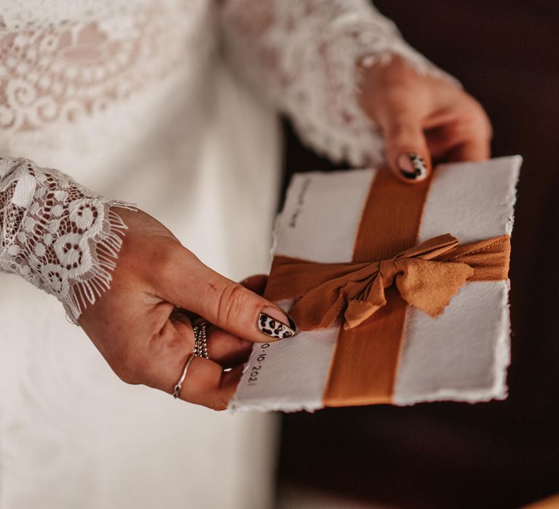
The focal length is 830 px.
**Quick check: width of the paper envelope? In centimeters, please. Roughly is fine. Answer in JSON.**
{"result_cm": 13}

**Can you estimate how long the silver ring at column 182, row 378 is? In centimeters, please. Roughly is fine. Answer in JSON.**
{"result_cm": 2}

**Please determine how far apart the silver ring at column 182, row 378 and the paper envelope at column 423, row 339 are. In centimeters, please. Roughly is fine. Answer in JSON.**
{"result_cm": 11}

**distance camera the folded ribbon knot
In centimeters, please. Roughly is fine. Answer in JSON.**
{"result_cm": 38}

**What's the distance from my viewpoint to the silver ring at column 182, row 378? In centimeters, please. Roughly is fine. Answer in JSON.**
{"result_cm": 37}

